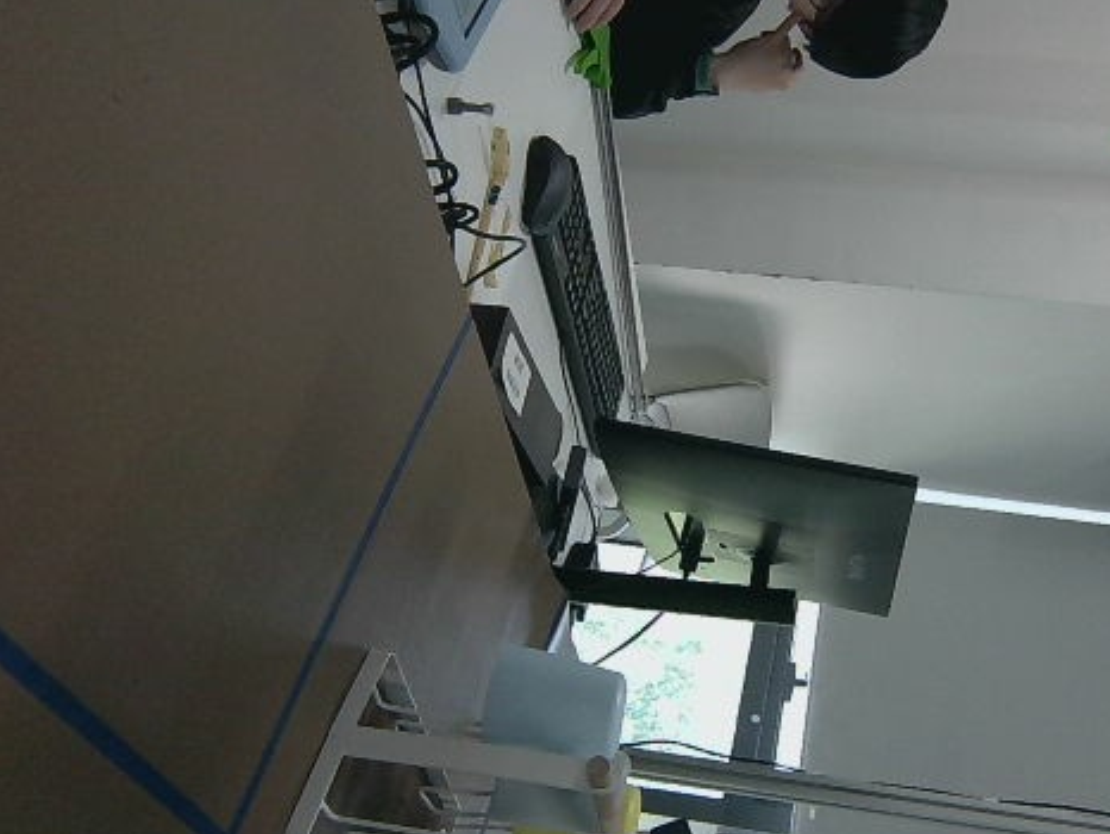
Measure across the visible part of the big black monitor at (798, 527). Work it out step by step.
Actual size ≈ 30.9 cm
Endpoints: (619, 494), (900, 547)
Size in pixels = √((900 − 619)² + (547 − 494)²) = 286 px
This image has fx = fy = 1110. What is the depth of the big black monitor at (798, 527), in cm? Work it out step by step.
Distance = focal length × actual size ÷ size in pixels = 1110 × 30.9 ÷ 286 = 119.9 cm
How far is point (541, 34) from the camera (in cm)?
119.6
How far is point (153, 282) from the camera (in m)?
0.472
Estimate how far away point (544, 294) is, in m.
1.304
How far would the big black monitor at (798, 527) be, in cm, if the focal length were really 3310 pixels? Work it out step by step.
Distance = focal length × actual size ÷ size in pixels = 3310 × 30.9 ÷ 286 = 357.6 cm
